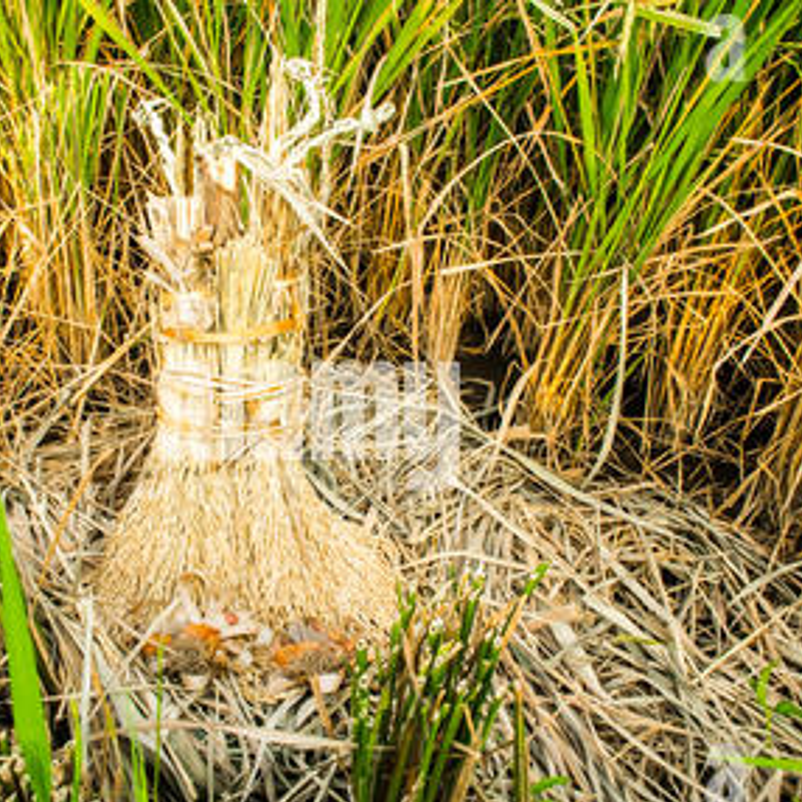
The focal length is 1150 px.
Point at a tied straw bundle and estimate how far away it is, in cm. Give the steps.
Position in the image: (239, 391)
Edges: (245, 615), (279, 65)
Size in pixels = √((279 - 245)² + (615 - 65)²) = 551 px
Actual size ≈ 45.0 cm
Depth = focal length · actual size / size in pixels = 1150 · 45.0 / 551 = 93.9 cm
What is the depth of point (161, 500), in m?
0.999
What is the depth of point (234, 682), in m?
0.974
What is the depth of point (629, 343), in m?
1.214
